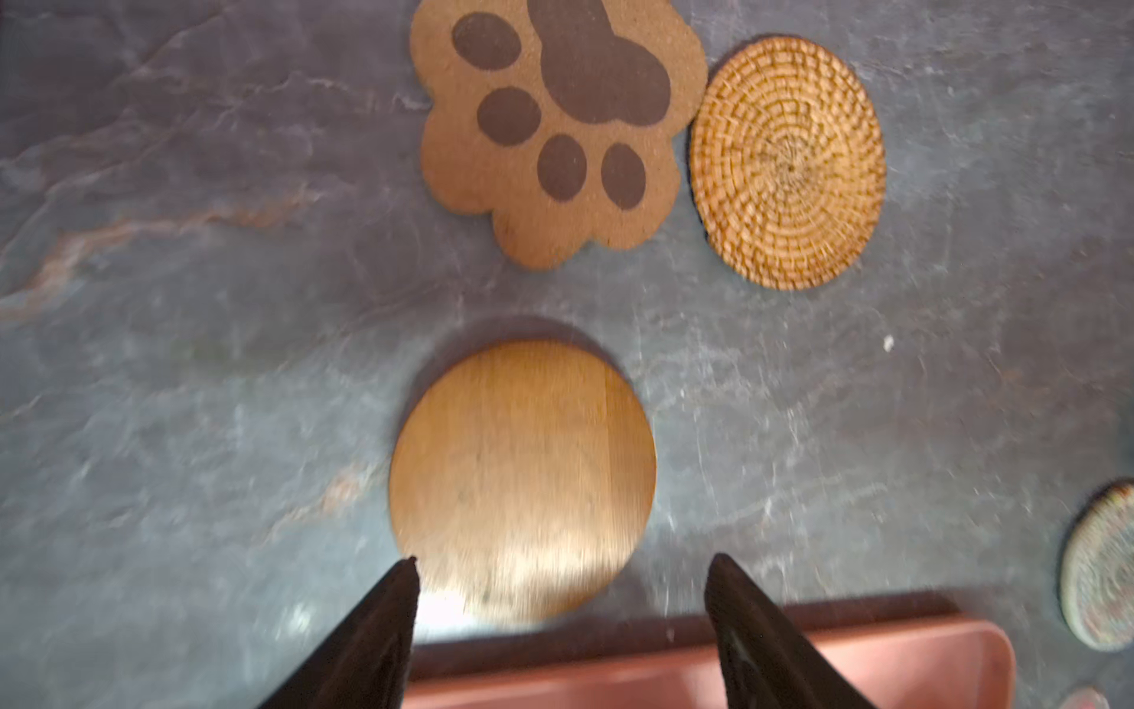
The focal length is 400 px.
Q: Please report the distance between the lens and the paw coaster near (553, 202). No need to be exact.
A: 6 inches
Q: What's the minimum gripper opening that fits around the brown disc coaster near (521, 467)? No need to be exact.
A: 4 inches
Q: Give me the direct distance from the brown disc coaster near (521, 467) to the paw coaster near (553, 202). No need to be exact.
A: 4 inches
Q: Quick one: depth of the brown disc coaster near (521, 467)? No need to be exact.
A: 6 inches
